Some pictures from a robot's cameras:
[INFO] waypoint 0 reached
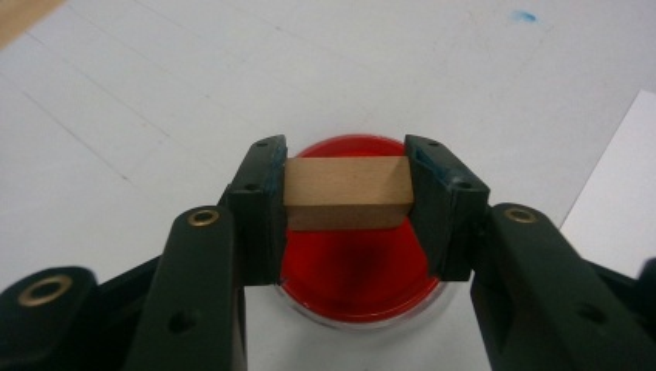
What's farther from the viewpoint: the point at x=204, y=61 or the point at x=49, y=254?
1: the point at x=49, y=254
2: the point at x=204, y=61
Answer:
2
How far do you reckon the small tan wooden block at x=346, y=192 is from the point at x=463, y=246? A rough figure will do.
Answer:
3 centimeters
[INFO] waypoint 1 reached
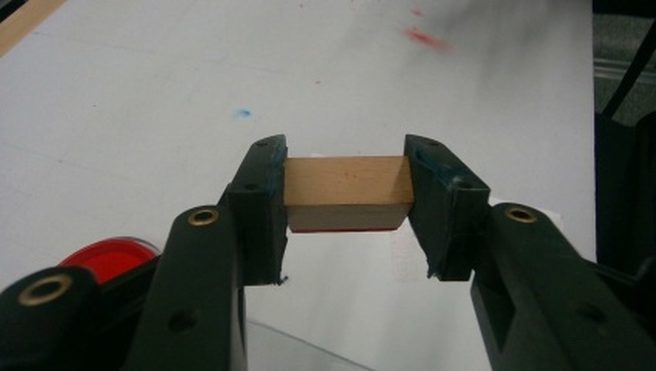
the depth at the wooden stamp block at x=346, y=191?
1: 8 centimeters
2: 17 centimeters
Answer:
1
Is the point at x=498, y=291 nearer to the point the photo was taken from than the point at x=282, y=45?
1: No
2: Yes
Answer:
2
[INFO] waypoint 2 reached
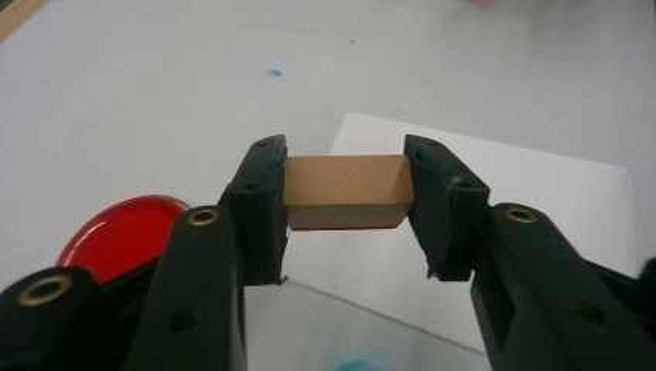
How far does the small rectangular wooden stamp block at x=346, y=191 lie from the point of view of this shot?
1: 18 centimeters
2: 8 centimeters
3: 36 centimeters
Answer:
2
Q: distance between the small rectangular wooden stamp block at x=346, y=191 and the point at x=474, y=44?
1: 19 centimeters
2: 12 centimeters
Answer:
1
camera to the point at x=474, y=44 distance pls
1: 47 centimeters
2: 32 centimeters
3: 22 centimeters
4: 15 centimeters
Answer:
3
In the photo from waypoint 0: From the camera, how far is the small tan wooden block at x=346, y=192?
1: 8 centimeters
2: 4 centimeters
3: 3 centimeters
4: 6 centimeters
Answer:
1
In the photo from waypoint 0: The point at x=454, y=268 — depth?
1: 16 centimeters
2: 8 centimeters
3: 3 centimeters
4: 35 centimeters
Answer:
2
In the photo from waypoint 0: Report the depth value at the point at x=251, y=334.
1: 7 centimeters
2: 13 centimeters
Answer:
2
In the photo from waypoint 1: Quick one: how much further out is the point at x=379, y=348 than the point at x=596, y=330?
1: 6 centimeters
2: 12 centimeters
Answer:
2
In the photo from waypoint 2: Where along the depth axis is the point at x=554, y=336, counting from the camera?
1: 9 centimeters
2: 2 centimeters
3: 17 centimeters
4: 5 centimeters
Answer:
4
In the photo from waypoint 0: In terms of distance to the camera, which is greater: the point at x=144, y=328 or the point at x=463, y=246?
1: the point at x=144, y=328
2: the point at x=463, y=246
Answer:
2
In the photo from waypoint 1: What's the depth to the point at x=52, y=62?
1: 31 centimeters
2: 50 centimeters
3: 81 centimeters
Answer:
1
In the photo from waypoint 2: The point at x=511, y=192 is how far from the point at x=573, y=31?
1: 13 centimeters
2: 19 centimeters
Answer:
1
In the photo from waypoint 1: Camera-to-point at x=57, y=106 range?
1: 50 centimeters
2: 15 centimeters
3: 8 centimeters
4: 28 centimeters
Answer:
4
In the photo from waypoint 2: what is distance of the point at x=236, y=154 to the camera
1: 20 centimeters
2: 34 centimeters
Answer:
1
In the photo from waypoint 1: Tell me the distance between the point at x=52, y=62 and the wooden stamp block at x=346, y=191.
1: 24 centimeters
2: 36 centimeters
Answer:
2
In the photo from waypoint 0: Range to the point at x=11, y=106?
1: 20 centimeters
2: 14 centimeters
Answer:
1
